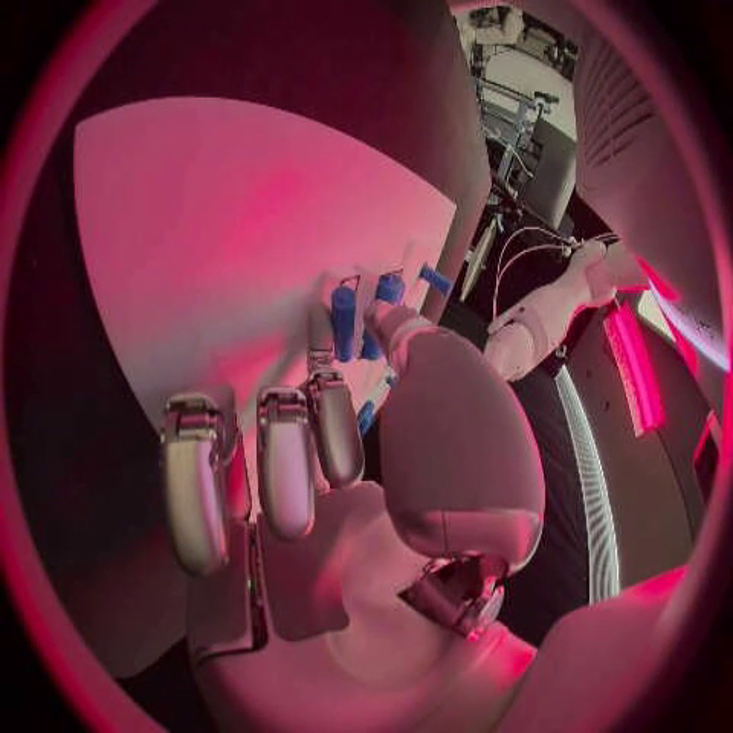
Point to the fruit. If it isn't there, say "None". None
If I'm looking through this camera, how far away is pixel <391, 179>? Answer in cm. Approx. 12.7 cm
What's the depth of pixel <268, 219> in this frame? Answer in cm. Approx. 7.6 cm
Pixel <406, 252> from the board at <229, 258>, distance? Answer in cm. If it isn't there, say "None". Approx. 17.8 cm
